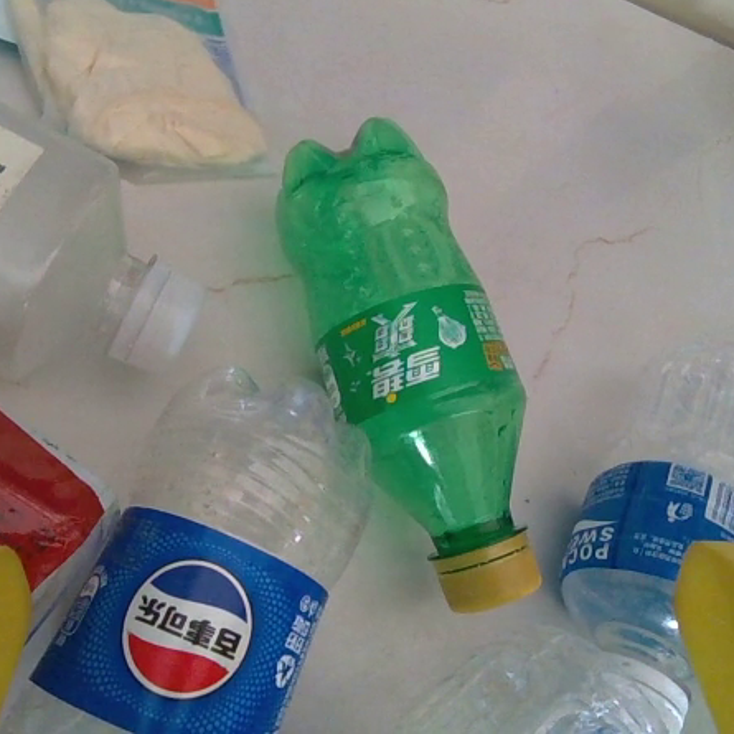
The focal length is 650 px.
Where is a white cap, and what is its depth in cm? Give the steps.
Pixel: (160, 317)
Edge pixels: (137, 365), (179, 276)
Apparent size = sqrt((179 - 137)^2 + (365 - 276)^2) = 98 px
Actual size: about 2.7 cm
Distance = focal length * actual size / apparent size = 650 * 2.7 / 98 = 17.9 cm
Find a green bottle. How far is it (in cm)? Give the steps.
Pixel: (416, 363)
Edge pixels: (331, 150), (508, 601)
Apparent size = sqrt((508 - 331)^2 + (601 - 150)^2) = 484 px
Actual size: about 15.2 cm
Distance = focal length * actual size / apparent size = 650 * 15.2 / 484 = 20.4 cm
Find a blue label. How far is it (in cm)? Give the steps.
Pixel: (185, 634)
Edge pixels: (83, 589), (293, 686)
Apparent size = sqrt((293 - 83)^2 + (686 - 589)^2) = 231 px
Actual size: about 5.1 cm
Distance = focal length * actual size / apparent size = 650 * 5.1 / 231 = 14.4 cm
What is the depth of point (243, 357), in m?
0.23
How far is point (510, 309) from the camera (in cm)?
29.4
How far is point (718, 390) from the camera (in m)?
0.25
